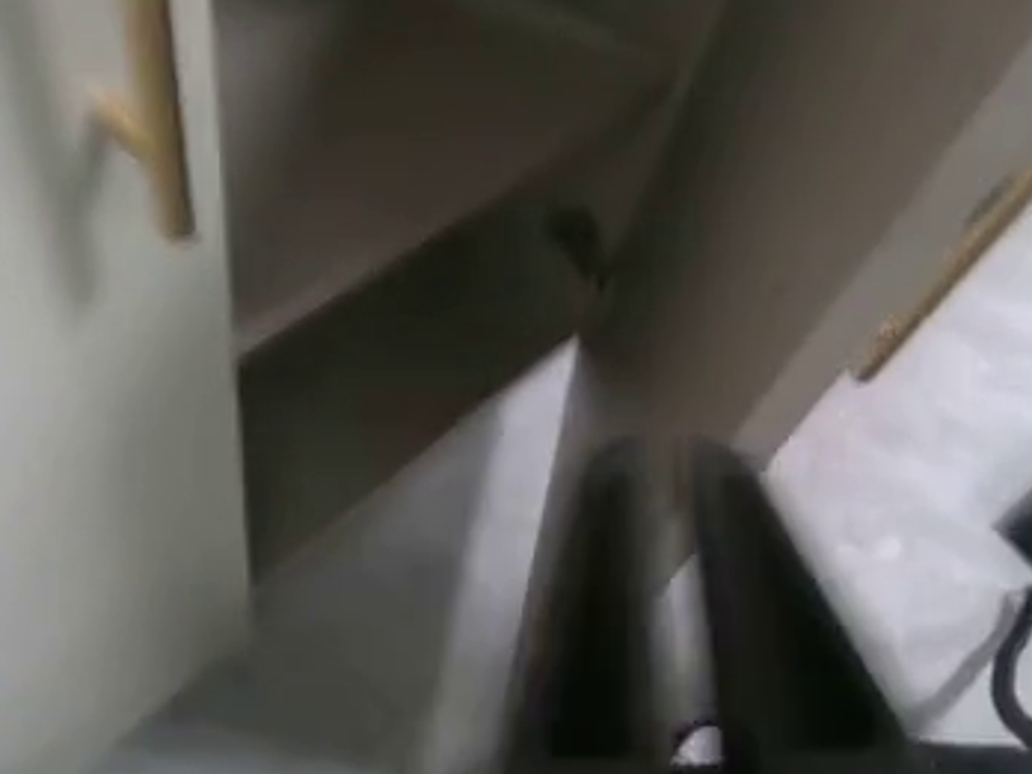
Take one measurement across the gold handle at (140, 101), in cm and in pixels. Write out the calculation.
True size ~ 2.2 cm
Edges: (92, 107), (175, 98)
Size in pixels = sqrt((175 - 92)**2 + (107 - 98)**2) = 83 px
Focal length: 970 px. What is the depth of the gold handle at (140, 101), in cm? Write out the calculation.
Distance from the camera = focal length * true size / size in pixels = 970 * 2.2 / 83 = 25.7 cm
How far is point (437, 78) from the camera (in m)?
0.569
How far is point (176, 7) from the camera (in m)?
0.251
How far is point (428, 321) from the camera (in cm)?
80.2
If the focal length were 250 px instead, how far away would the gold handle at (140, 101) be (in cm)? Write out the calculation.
Distance from the camera = focal length * true size / size in pixels = 250 * 2.2 / 83 = 6.6 cm
